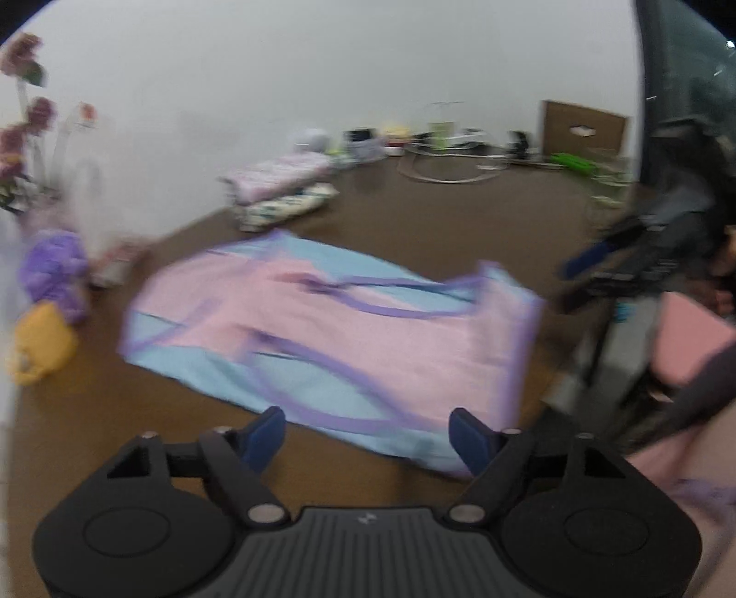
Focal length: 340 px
[request] I'd like to know which is nearer the camera: the surface at <527, 276> or the surface at <481, 127>.
[reply] The surface at <527, 276> is nearer.
[request] Looking at this photo, is the surface at <221, 365> or the surface at <366, 173> farther from where the picture was taken?
[reply] That's the surface at <366, 173>.
[request] What's the range from the camera to the surface at <495, 246> (m)?
[reply] Roughly 0.445 meters.
[request] In three-dimensional space, how far apart are the surface at <221, 365> and the surface at <527, 276> (m)?
[reply] Looks like 0.364 meters.
